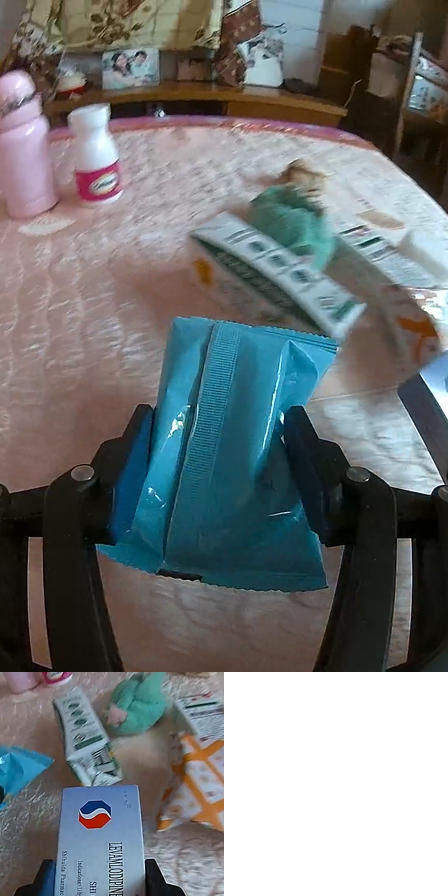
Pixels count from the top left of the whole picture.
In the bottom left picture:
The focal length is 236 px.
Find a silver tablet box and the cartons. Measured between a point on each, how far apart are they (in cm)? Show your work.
Silver tablet box: pixel (102, 879), depth ≈ 10.4 cm
Cartons: pixel (89, 742), depth ≈ 17.3 cm
Offset across the image ≈ 8.2 cm
Depth offset = 17.3 - 10.4 = 6.9 cm
Distance = √(offset across the image² + depth offset²) = √(8.2² + 6.9²) = 10.7 cm
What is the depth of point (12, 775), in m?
0.169
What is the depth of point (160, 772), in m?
0.203
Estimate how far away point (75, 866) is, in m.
0.109
